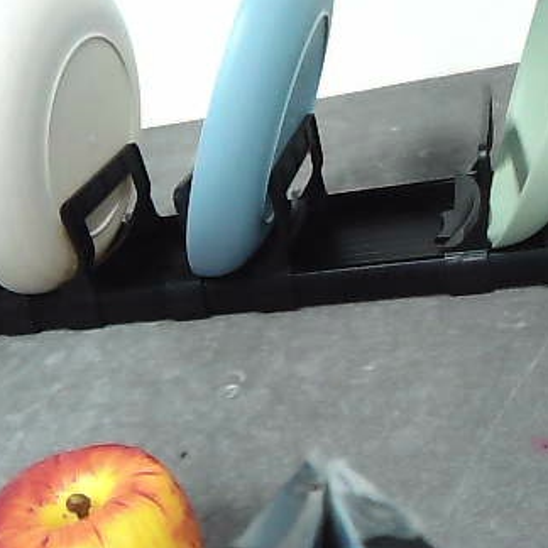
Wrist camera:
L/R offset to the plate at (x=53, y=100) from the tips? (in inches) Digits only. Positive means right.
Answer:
-5.6
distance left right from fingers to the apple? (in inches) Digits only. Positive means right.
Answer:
-2.7
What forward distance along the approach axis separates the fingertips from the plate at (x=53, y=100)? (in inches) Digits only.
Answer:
11.9
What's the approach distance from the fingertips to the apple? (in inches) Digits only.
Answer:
2.8
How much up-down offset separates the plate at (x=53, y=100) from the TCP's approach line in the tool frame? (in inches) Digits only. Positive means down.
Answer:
-1.6
